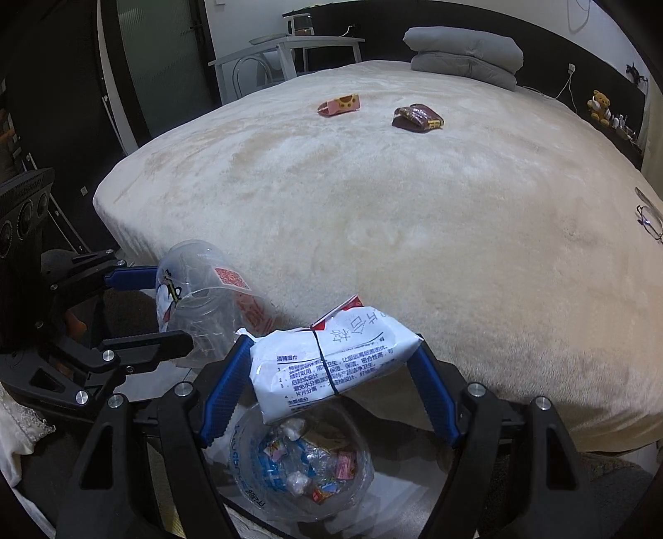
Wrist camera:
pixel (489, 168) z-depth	186 mm
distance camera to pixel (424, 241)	164 mm
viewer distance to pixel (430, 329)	141 mm
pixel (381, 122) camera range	302 mm
